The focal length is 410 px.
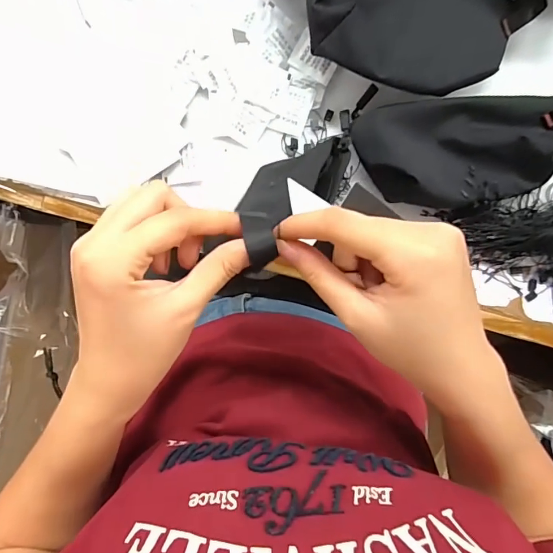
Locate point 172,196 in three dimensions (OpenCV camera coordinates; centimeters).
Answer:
(-5.4, -4.1, 21.1)

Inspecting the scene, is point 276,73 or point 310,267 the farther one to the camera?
point 276,73

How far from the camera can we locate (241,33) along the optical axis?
15.05 inches

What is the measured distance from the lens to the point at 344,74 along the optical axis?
0.395 metres

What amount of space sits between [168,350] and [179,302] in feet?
0.087

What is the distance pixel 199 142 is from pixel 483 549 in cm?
37.2

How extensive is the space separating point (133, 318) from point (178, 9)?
33.8 centimetres

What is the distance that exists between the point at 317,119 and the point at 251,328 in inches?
8.32

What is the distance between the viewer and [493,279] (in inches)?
16.37

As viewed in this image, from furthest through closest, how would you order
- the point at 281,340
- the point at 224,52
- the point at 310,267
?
the point at 224,52, the point at 281,340, the point at 310,267

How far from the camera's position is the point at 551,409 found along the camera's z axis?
1.946 ft

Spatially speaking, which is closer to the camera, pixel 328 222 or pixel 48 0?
pixel 328 222

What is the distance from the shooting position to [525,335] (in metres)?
0.421

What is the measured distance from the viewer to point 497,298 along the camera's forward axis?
1.376ft

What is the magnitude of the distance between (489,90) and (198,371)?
1.222ft

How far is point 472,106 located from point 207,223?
303 mm

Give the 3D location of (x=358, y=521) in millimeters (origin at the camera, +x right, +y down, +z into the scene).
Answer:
(42, 127, 211)

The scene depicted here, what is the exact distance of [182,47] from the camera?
0.386m

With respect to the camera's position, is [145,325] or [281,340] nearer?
[145,325]

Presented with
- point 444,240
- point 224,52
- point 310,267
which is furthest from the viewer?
point 224,52

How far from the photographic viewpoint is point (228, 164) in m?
0.402

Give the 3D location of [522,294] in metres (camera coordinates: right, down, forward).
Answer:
(0.244, 0.018, 0.416)

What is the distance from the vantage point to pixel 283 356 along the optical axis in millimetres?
333
